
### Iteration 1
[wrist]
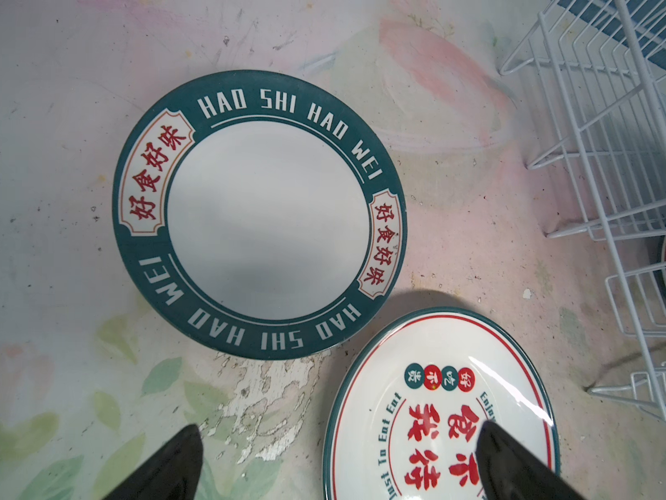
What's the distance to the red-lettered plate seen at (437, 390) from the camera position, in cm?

21.9 centimeters.

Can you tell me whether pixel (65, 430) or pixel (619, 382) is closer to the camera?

Pixel (65, 430).

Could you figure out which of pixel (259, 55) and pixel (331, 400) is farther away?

Pixel (259, 55).


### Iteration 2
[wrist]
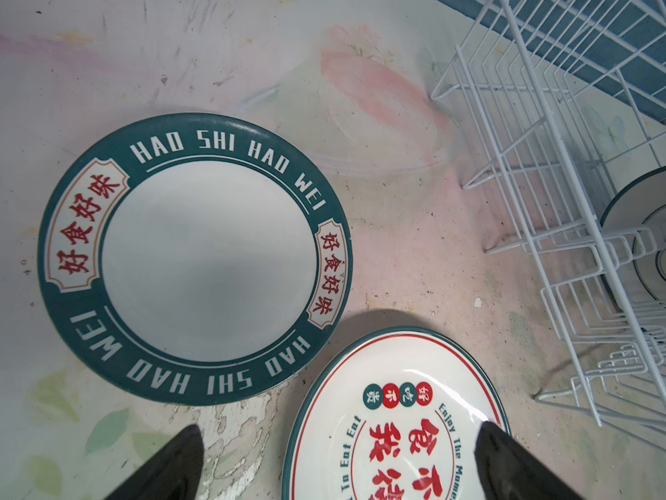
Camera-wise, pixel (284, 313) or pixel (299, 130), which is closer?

Pixel (284, 313).

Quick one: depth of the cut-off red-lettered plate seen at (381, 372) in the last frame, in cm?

22.9 centimeters.

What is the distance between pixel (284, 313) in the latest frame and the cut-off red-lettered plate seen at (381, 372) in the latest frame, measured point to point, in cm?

9.9 centimeters.

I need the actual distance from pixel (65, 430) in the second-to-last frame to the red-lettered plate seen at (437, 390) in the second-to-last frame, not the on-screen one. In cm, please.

24.8 centimeters.

